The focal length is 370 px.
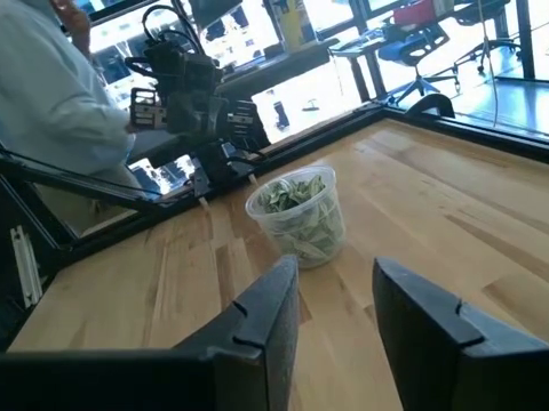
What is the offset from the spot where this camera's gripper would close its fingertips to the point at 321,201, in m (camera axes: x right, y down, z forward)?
(0.030, -0.023, 0.268)

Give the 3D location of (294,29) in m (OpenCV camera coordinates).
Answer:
(0.064, -0.554, 1.162)

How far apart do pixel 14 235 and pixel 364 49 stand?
203.1cm

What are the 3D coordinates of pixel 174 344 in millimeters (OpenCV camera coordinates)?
(-105, 147, 401)

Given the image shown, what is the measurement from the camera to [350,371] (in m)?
0.281

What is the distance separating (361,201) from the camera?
0.502 m

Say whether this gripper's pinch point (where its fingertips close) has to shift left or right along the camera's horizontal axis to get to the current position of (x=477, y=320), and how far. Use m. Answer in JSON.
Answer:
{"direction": "right", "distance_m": 0.018}

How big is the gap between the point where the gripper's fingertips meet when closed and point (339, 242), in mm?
312

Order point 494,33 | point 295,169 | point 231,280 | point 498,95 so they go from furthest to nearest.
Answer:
point 494,33, point 498,95, point 295,169, point 231,280

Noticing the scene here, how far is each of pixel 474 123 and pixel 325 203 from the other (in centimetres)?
32.2

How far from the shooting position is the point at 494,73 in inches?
108.51

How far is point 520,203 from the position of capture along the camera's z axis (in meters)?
0.365

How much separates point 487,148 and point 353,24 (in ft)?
10.090

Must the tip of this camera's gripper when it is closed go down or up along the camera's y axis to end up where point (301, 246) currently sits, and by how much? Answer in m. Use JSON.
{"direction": "down", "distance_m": 0.025}

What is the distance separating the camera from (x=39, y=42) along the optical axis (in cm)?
83.8

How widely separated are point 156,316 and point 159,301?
29 millimetres

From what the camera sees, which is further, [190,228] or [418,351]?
[190,228]

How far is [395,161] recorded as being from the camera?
1.874 ft

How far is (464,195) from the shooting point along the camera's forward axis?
0.417m

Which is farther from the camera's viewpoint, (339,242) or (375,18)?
(375,18)

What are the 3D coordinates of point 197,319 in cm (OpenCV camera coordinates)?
(-8.6, 12.7, 42.2)

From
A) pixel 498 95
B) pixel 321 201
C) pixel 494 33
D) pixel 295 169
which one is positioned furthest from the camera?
pixel 494 33

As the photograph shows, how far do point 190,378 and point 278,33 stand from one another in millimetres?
1266

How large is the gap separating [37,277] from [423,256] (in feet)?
2.075

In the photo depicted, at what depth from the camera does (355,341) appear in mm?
304

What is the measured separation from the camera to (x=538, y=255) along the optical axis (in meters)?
0.299

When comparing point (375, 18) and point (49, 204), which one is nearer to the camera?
point (49, 204)
